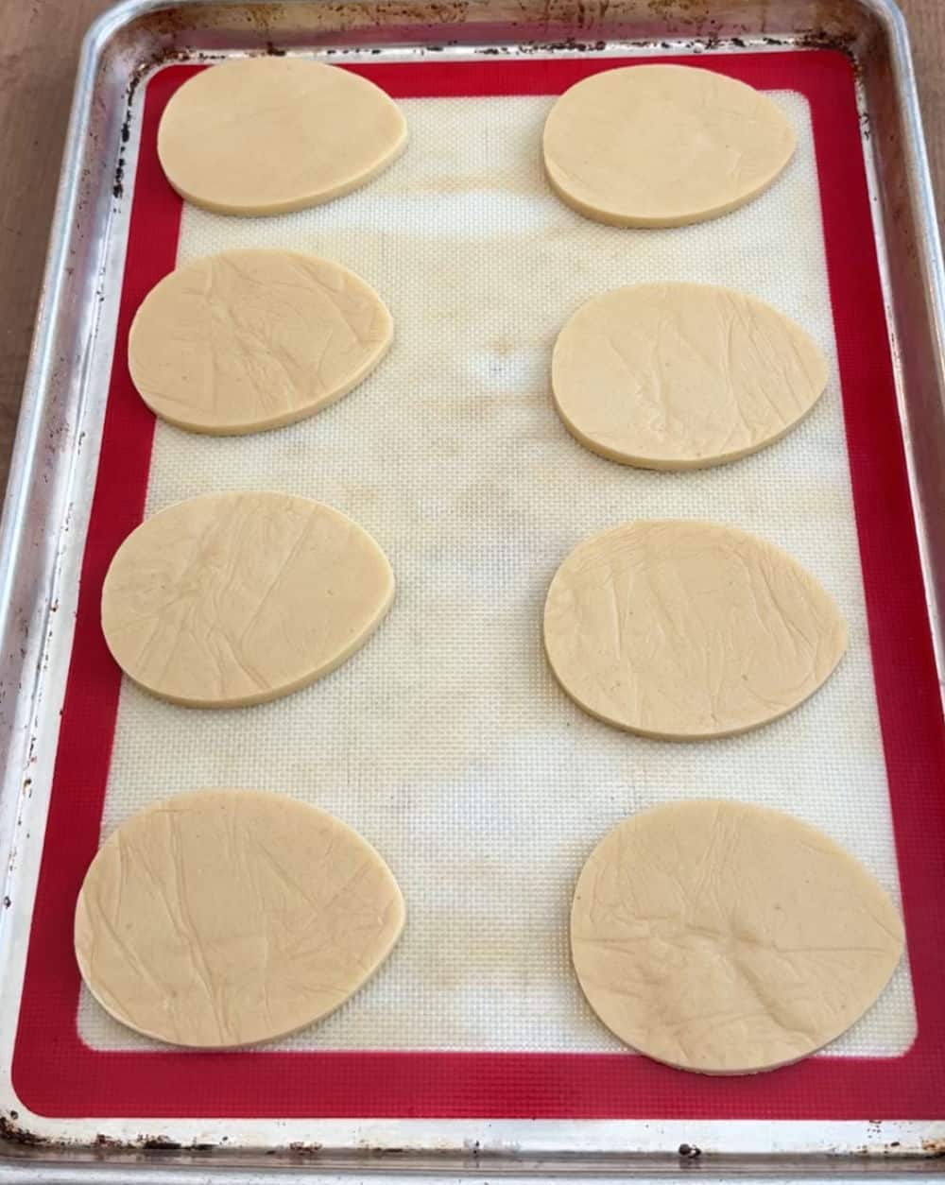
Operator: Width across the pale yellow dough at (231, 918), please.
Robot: About 7.9 cm
